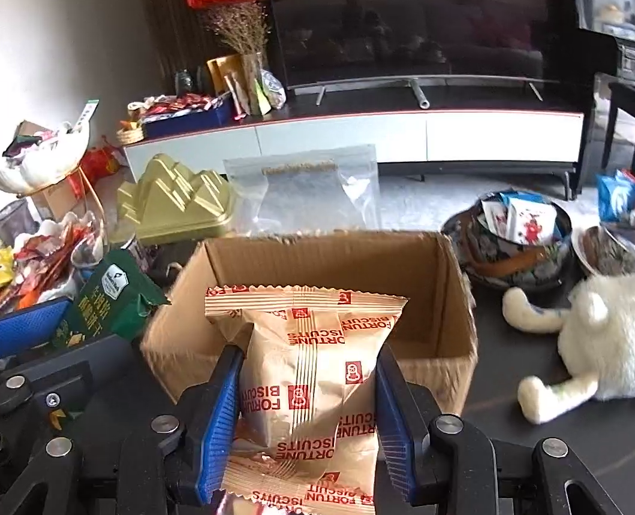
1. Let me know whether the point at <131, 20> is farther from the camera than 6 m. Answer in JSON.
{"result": false}
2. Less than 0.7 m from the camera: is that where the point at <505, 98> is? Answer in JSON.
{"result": false}
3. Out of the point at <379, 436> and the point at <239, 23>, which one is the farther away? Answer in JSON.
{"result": "point at <239, 23>"}
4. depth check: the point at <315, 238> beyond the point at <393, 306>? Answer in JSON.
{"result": true}
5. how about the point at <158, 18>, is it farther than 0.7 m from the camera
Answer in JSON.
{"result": true}
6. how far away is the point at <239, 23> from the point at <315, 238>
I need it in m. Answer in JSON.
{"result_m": 1.37}
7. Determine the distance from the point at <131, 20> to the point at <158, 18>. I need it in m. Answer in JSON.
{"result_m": 1.93}
